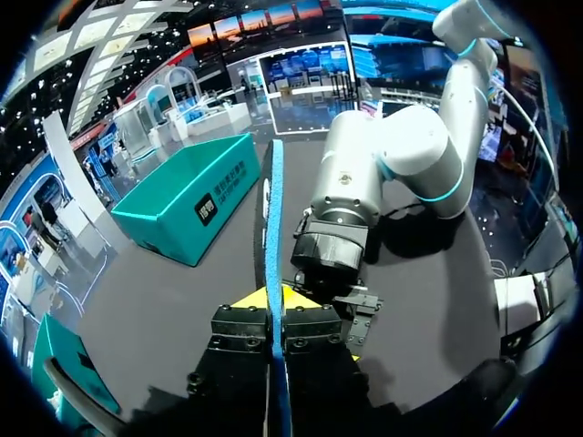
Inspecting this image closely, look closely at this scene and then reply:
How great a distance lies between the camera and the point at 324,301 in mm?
204

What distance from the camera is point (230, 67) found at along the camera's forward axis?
13.780 feet

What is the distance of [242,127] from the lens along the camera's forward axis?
163.26 inches

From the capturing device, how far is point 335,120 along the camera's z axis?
0.283m

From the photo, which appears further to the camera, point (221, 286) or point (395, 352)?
point (221, 286)

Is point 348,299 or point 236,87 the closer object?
point 348,299

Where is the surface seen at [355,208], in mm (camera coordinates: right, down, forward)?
(83, -11, 216)

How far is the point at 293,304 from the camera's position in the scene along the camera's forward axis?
9.6 cm

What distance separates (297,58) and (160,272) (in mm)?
5346

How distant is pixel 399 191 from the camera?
413 mm

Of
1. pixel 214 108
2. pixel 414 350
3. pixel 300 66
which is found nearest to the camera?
pixel 414 350

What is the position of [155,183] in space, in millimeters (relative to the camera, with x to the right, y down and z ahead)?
(-424, -113, 521)

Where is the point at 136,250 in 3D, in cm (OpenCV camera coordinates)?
(-45.1, 10.0, 45.1)

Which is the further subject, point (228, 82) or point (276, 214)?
point (228, 82)

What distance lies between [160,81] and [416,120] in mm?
6659

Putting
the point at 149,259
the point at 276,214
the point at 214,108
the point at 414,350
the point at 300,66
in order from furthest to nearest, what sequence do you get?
the point at 214,108 → the point at 300,66 → the point at 149,259 → the point at 414,350 → the point at 276,214

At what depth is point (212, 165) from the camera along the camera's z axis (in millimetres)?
392

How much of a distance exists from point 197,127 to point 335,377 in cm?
551.8

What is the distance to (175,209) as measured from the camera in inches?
12.34

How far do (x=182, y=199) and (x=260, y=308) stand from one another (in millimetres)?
310

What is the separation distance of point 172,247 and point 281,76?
5388 mm

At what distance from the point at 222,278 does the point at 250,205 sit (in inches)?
8.41

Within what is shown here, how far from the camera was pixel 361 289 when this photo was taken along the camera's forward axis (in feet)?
0.620
